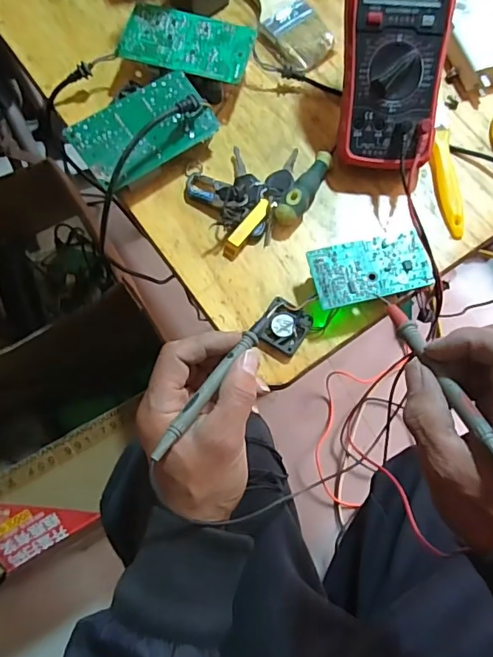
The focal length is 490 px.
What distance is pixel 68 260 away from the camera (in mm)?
984

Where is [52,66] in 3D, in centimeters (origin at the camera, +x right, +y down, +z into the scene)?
(-19.3, -26.3, 52.5)

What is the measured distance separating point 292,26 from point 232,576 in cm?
52.2

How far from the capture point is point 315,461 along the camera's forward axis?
2.882 ft

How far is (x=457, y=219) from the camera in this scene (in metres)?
0.45

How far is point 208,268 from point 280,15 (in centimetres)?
28.7

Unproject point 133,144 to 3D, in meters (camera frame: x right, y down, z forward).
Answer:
(-0.095, -0.157, 0.437)

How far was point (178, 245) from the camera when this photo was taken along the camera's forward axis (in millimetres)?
459

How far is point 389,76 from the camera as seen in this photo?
0.42 metres

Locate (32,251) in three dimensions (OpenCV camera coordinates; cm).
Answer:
(-43.3, -15.4, 104.3)

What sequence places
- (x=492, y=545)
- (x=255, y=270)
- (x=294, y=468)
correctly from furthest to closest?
(x=294, y=468), (x=255, y=270), (x=492, y=545)

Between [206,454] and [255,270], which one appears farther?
[255,270]

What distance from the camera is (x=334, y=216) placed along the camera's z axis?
46.5 centimetres

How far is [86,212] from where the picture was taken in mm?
977

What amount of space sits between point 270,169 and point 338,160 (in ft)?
0.22

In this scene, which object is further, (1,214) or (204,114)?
(1,214)

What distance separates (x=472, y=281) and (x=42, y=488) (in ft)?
2.90

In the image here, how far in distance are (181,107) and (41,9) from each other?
0.790 feet

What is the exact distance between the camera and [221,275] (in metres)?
0.45

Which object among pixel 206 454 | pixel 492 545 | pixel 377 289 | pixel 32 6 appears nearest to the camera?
pixel 492 545

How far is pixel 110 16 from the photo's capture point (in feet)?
1.80

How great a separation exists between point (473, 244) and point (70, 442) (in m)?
0.52

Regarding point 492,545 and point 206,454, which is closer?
point 492,545
